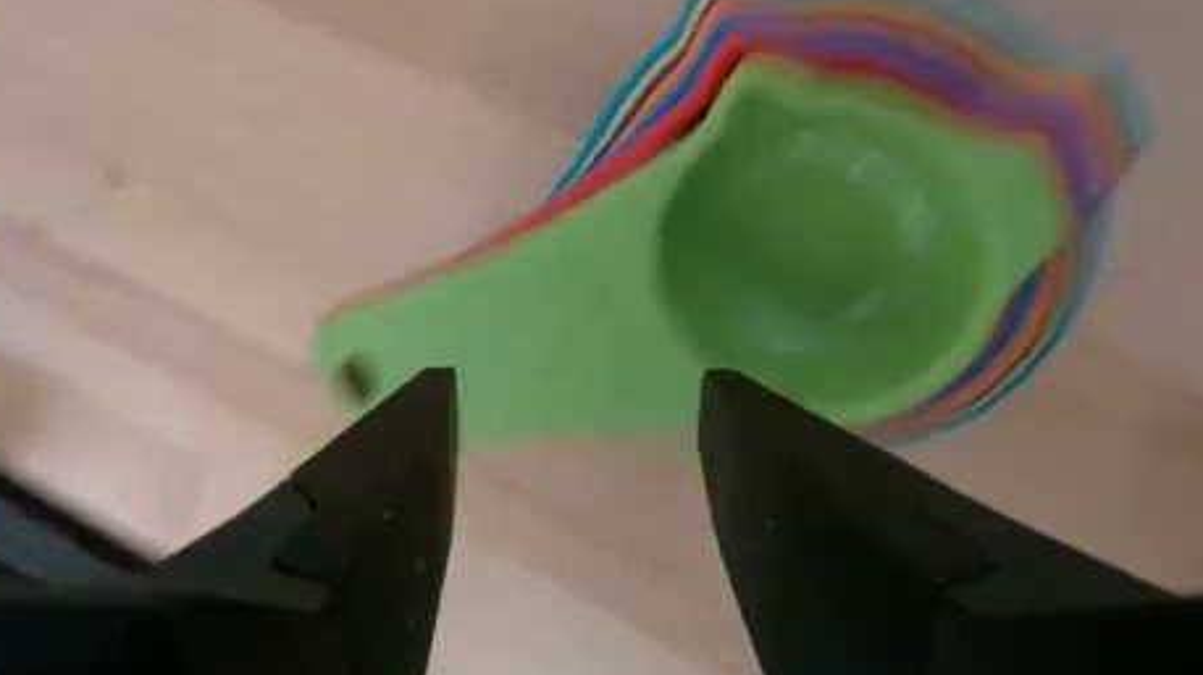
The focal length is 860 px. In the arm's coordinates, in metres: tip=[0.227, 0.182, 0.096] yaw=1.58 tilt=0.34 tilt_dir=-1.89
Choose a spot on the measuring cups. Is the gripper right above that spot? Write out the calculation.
Measuring cups: pixel (852, 227)
Going straight down, the gripper lands at: (643, 312)
Gap right in the picture ~ 0.032 m
Gap up in the picture ~ 0.014 m
Picture right, in the arm's axes = (cos(yaw), sin(yaw)) = (cos(1.58), sin(1.58)) = (-0.009, 1.000)
Picture up, in the arm's axes = (-sin(yaw), cos(yaw)) = (-1.000, -0.009)
Move = gap right * picture right + gap up * picture up = 0.032 * (-0.009, 1.000) + 0.014 * (-1.000, -0.009) = (-0.014, 0.032) m
Goal = tip + move = (0.227, 0.182) + (-0.014, 0.032) = (0.213, 0.214) m
Length of the move = sqrt((-0.014)**2 + 0.032**2) = 0.035 m
Lined up (within 0.02 m)? 0.035 >= 0.02, so no
